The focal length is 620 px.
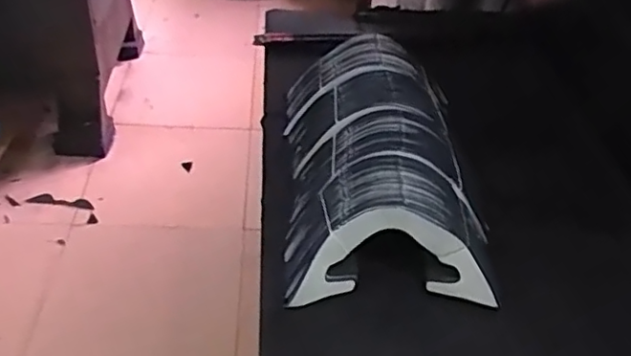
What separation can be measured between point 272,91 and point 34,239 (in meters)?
1.12

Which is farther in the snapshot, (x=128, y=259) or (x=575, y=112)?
(x=128, y=259)

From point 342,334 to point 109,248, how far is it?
130.5cm

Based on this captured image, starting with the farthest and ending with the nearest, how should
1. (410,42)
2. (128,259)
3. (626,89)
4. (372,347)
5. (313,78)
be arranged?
(128,259)
(410,42)
(313,78)
(626,89)
(372,347)

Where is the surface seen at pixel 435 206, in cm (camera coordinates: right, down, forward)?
(13.8, 3.3, 71.1)

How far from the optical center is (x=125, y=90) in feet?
7.72

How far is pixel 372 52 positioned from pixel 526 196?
1.044 feet

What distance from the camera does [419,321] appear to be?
730 mm

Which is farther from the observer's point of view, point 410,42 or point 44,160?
point 44,160

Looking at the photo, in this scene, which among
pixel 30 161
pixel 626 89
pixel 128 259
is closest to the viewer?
pixel 626 89

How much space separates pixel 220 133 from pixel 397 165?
1.49 metres

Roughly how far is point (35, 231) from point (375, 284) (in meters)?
1.43

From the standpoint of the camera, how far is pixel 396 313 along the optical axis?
2.416 feet

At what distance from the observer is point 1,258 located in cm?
177.1

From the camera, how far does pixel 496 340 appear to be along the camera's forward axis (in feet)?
2.33

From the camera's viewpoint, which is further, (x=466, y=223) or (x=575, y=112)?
(x=575, y=112)

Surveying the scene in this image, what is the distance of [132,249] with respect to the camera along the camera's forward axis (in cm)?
185.9

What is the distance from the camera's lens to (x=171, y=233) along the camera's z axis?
6.174 feet

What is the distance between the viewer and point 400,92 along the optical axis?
90.1cm

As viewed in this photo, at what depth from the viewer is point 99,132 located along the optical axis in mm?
2130

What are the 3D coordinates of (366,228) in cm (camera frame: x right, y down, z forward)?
(5.9, 5.8, 71.1)

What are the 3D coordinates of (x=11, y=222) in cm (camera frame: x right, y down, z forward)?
(-90.7, 13.3, 184.3)

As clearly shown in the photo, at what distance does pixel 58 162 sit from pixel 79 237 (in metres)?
0.37
